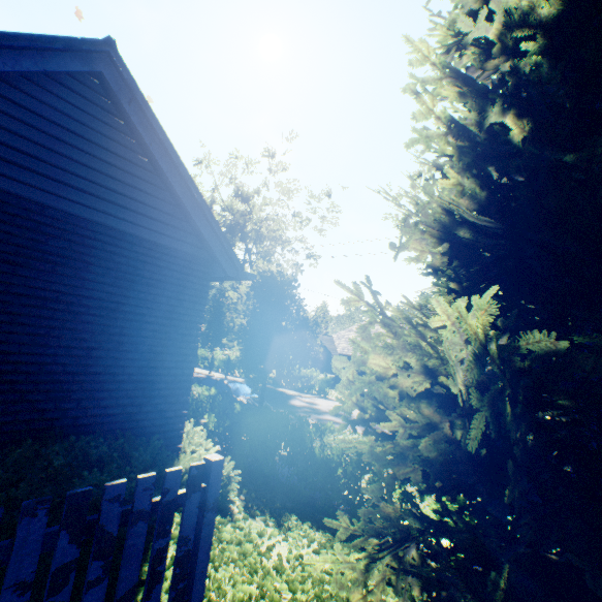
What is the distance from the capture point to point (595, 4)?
2.72m

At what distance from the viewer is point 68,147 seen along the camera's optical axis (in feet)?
14.1

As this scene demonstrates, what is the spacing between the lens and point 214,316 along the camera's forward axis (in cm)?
3099

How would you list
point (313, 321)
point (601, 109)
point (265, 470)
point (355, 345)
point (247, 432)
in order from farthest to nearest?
1. point (313, 321)
2. point (247, 432)
3. point (265, 470)
4. point (601, 109)
5. point (355, 345)

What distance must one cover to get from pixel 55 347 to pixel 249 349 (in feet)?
29.7

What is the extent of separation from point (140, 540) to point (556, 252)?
14.7ft

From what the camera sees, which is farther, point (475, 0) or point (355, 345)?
point (475, 0)

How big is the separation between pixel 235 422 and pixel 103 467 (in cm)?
553

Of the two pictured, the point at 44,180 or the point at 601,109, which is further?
the point at 44,180

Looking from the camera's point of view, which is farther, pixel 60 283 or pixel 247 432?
pixel 247 432

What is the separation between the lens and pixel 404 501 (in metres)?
6.19

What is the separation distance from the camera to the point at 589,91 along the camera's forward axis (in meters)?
3.23

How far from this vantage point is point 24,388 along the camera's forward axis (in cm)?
401

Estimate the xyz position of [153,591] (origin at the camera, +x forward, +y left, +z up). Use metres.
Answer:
(2.29, 1.02, -1.99)

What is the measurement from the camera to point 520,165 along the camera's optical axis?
356cm

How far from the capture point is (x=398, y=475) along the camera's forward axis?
3.40 metres

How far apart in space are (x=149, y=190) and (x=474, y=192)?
187 inches

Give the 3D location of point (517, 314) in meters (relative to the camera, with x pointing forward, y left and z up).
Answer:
(4.22, -2.70, -0.16)

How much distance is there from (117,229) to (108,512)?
157 inches

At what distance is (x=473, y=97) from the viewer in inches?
170

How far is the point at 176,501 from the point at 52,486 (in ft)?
7.55

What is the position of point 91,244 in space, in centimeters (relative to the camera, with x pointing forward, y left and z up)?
(456, 297, 81)

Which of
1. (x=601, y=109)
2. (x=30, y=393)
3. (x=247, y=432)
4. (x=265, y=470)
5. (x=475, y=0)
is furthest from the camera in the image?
(x=247, y=432)
